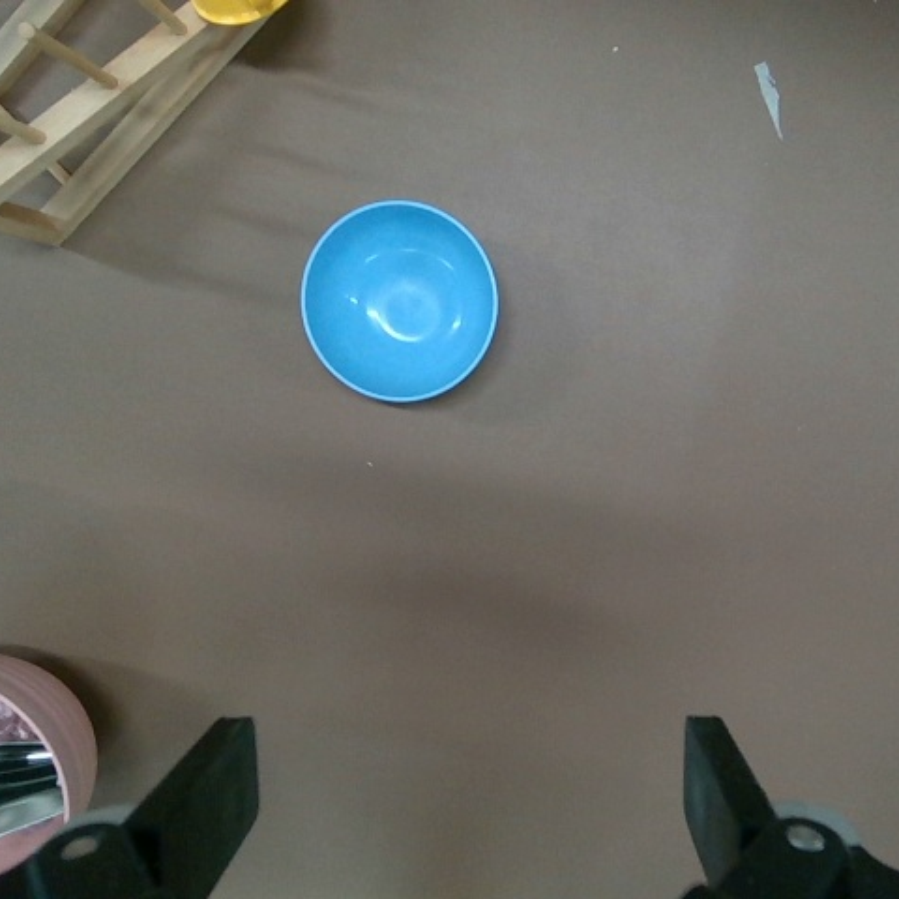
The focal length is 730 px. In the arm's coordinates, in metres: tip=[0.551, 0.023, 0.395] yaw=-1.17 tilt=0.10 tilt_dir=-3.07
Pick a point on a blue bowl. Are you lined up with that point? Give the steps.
Blue bowl: at (397, 289)
Spot straight below the gripper: (522, 444)
Error right in the picture ≈ -0.088 m
Error up in the picture ≈ 0.118 m
Picture right, in the arm's axes = (cos(yaw), sin(yaw)) = (cos(-1.17), sin(-1.17)) = (0.390, -0.921)
Picture up, in the arm's axes = (-sin(yaw), cos(yaw)) = (0.921, 0.390)
Move = error right × picture right + error up × picture up = -0.088 × (0.390, -0.921) + 0.118 × (0.921, 0.390) = (0.074, 0.127) m
New position = tip + move = (0.551, 0.023) + (0.074, 0.127) = (0.625, 0.150) m
Distance to move = √(0.074² + 0.127²) = 0.147 m
Lined up (within 0.02 m)? 0.147 ≥ 0.02, so no
